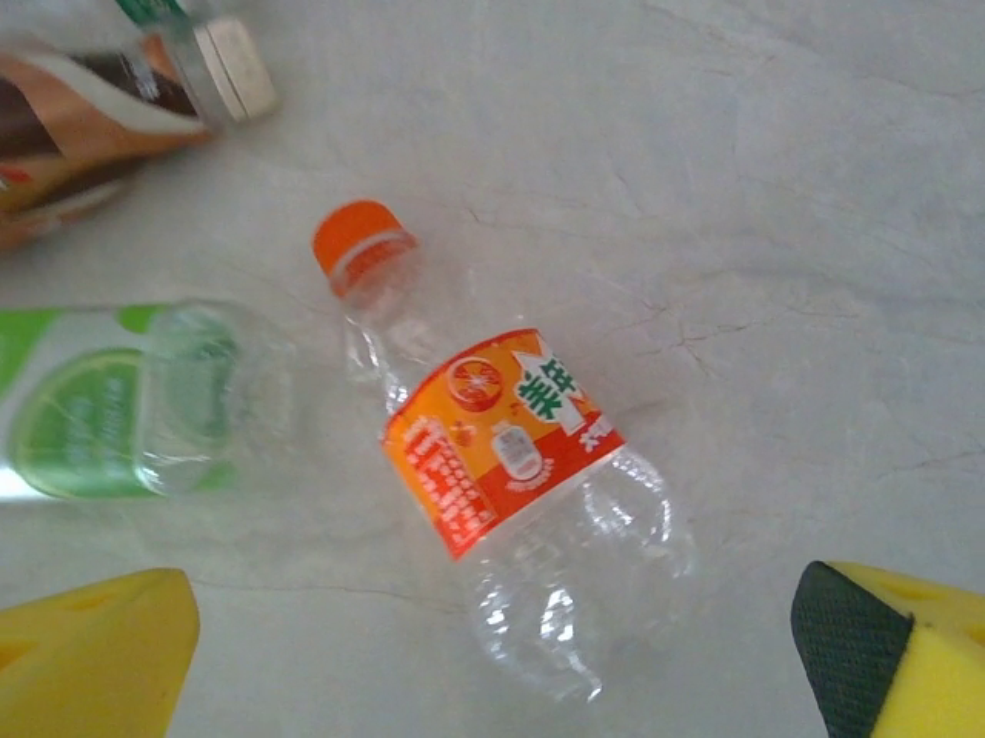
Prompt: The orange-capped bottle seen at column 508, row 478 is how far from the camera? Use m. Tell me briefly.
Response: 0.145 m from the camera.

Prompt: What's the horizontal offset of the orange-capped bottle seen at column 508, row 478 from the tool tip in this view? Use m. Tell me briefly.
Response: 0.004 m to the right or so.

